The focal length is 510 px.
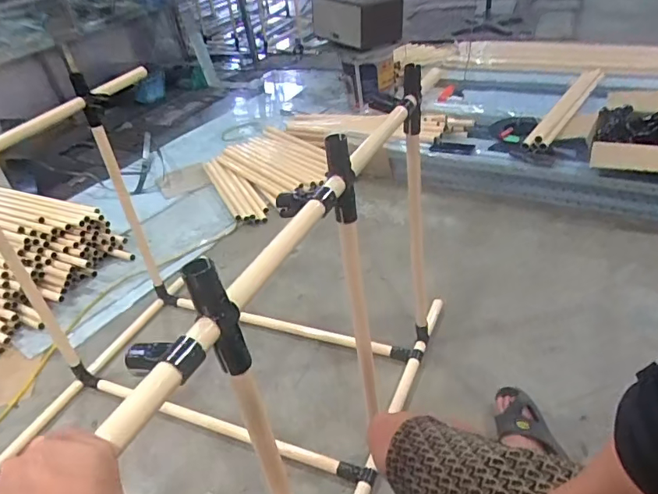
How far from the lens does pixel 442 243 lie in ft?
5.619

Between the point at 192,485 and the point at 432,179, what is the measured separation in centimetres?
132.6

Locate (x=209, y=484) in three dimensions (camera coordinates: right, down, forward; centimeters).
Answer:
(-25.6, 50.8, 109.2)

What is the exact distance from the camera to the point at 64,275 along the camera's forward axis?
5.497 feet

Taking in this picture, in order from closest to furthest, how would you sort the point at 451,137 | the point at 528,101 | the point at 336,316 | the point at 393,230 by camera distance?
the point at 336,316
the point at 393,230
the point at 451,137
the point at 528,101

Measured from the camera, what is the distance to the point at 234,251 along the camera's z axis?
1.761 m

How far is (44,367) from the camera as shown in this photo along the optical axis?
4.648ft

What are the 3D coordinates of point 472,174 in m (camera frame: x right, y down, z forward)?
(0.539, -0.273, 1.919)

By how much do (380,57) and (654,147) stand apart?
155.7cm

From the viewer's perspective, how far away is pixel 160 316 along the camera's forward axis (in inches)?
61.22

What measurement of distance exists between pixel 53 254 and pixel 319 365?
993 mm

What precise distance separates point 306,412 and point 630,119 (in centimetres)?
148.2

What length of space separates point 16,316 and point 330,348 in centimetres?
97.1

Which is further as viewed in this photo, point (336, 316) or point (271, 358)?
point (336, 316)

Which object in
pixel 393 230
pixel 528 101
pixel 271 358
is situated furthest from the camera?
pixel 528 101

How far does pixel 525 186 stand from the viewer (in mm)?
1813

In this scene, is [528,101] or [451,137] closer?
[451,137]

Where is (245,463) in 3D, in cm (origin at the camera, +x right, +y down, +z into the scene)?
(-18.2, 47.4, 111.6)

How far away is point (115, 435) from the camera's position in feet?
1.333

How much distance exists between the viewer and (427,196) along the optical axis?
6.159 ft

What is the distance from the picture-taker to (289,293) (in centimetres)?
154.6

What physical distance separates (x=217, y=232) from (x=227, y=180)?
314 millimetres

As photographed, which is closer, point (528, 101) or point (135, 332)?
point (135, 332)
